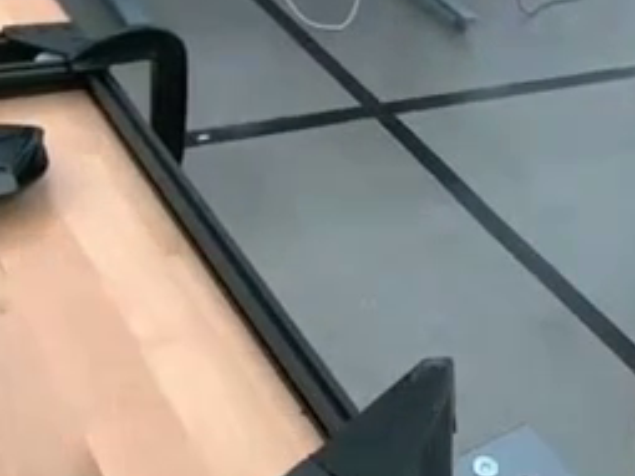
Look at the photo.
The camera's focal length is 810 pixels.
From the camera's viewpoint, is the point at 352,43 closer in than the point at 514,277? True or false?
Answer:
False.
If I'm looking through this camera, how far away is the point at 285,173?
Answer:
2.12 m.
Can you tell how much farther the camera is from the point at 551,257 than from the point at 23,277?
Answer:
1.45 m.
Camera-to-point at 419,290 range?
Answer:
1.84 m.
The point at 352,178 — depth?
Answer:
2.14 m.
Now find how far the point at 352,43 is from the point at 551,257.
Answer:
1.13 m.
